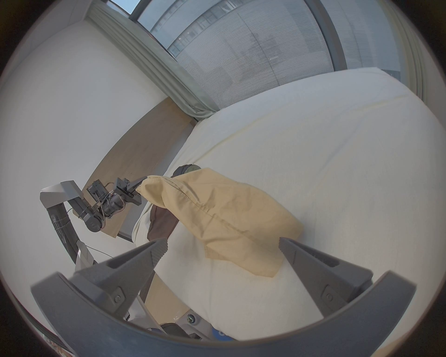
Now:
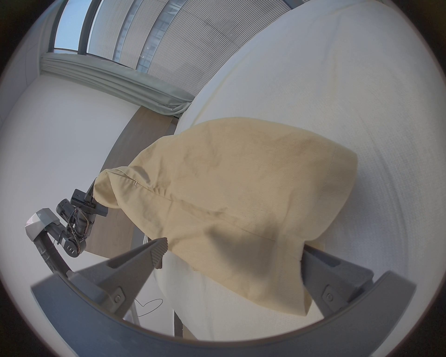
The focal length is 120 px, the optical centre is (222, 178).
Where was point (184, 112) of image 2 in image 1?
[204, 119]
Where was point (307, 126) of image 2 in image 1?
[291, 205]
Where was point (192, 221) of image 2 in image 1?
[229, 233]
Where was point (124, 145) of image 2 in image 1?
[143, 129]
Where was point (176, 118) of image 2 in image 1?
[196, 120]
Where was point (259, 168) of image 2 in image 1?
[265, 220]
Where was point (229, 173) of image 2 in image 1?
[252, 217]
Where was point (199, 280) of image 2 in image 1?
[208, 264]
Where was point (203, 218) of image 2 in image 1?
[235, 233]
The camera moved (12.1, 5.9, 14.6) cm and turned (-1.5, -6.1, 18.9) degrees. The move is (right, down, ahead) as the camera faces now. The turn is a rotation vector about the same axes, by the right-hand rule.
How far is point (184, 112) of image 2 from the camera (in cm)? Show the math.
In image 1: (204, 119)
Lens distortion: too large to triangulate
Estimated depth ~ 112.0 cm
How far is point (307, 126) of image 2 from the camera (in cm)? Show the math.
In image 1: (291, 205)
Lens distortion: too large to triangulate
Estimated depth ~ 12.0 cm
